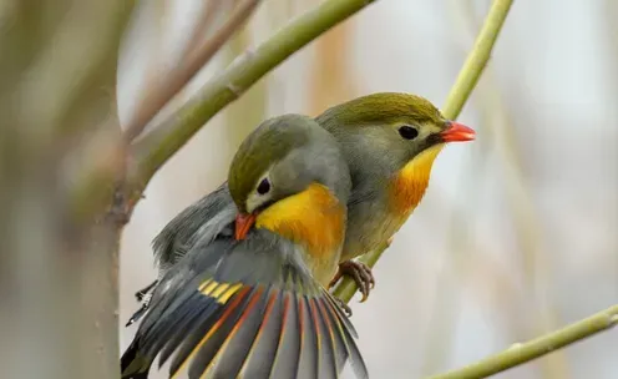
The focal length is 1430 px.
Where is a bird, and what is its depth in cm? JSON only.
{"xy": [376, 177], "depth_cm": 33.1}
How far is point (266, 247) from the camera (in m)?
0.29
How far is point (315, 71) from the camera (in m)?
0.39
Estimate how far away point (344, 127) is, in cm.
33.7
